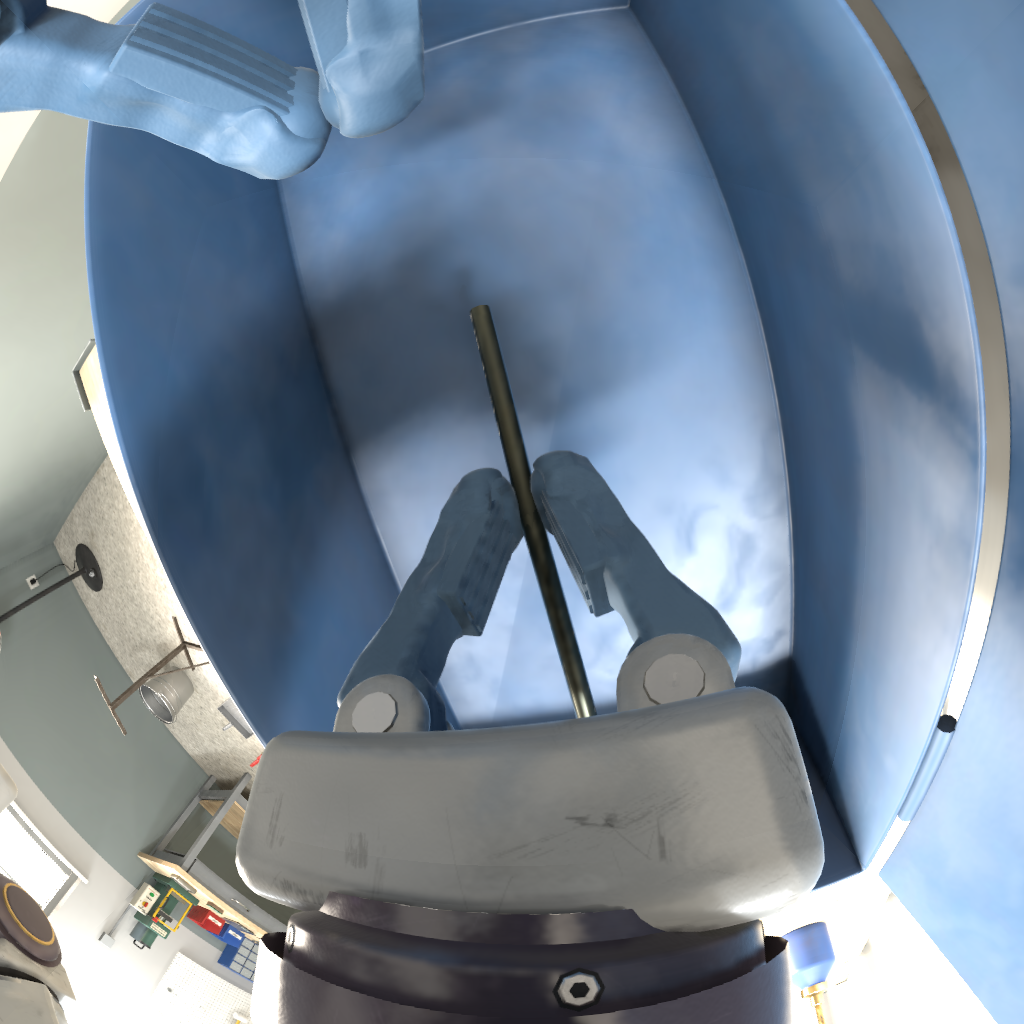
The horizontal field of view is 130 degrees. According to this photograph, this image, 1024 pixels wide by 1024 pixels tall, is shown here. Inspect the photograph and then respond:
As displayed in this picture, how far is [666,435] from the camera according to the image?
0.593ft

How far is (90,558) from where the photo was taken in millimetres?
1866

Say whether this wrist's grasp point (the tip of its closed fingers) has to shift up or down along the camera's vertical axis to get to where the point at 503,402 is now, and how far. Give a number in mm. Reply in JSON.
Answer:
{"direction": "up", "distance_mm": 23}

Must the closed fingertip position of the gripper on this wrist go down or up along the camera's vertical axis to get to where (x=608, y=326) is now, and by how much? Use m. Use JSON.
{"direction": "up", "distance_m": 0.070}

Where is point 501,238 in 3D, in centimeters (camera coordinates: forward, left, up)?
(16.4, 0.4, 11.4)

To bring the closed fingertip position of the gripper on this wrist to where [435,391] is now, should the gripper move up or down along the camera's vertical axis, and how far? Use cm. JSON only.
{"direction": "up", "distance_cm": 4.6}

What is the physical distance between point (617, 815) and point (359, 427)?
7.54 inches

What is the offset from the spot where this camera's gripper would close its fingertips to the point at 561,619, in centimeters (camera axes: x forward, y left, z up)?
(-0.6, -0.9, -3.4)

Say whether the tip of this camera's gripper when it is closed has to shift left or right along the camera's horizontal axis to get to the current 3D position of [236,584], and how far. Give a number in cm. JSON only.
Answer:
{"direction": "left", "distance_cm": 8.6}

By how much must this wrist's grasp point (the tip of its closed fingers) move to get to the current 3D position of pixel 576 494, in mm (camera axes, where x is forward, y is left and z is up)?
(-21, -10, -2)

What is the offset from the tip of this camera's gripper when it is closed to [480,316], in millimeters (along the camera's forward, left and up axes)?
(-8, 13, 48)

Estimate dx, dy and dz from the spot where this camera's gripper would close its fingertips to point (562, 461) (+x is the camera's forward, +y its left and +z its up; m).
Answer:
(-0.016, -0.008, 0.007)

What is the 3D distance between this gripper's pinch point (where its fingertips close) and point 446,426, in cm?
8.2

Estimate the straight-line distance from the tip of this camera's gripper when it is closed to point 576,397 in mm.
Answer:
75

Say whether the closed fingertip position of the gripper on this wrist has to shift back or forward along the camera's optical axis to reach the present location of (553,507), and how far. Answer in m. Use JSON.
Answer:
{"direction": "back", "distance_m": 0.021}

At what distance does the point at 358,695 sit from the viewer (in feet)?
0.245

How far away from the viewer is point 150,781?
6.346 ft

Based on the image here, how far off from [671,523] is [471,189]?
0.171m

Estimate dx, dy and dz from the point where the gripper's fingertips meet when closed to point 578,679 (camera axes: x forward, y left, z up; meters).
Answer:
(-0.006, -0.014, -0.051)

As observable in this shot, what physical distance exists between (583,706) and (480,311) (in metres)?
0.113
